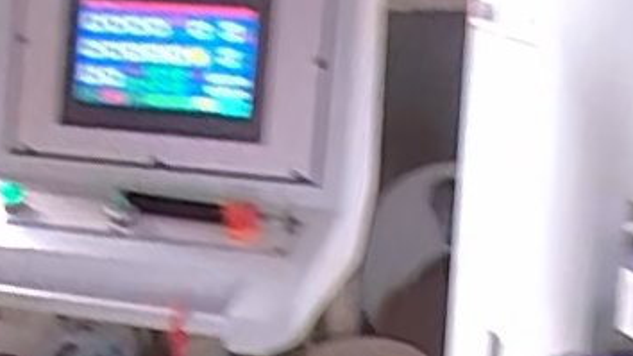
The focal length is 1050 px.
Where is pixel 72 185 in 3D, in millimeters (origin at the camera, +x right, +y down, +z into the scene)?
(-294, 9, 1267)

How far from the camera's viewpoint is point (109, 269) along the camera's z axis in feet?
3.808

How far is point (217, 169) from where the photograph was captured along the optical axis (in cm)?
124.3

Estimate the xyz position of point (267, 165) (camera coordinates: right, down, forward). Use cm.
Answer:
(-5.8, -1.5, 123.0)

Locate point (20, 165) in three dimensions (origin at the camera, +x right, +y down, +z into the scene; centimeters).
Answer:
(-36.3, -1.5, 129.0)

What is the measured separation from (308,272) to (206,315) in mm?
122

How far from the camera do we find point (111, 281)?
1.149 m

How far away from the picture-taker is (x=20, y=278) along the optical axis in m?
1.134

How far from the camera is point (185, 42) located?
1228 mm

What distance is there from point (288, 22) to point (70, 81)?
0.292m

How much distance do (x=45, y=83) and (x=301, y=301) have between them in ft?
1.512

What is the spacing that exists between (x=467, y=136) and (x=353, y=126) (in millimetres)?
513

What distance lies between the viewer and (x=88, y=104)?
127.9 centimetres

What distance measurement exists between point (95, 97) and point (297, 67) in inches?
10.12

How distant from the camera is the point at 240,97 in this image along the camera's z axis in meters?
1.231

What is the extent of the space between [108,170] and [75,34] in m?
0.171

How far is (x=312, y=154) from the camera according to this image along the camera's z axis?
1.229 m

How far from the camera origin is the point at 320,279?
3.588 ft
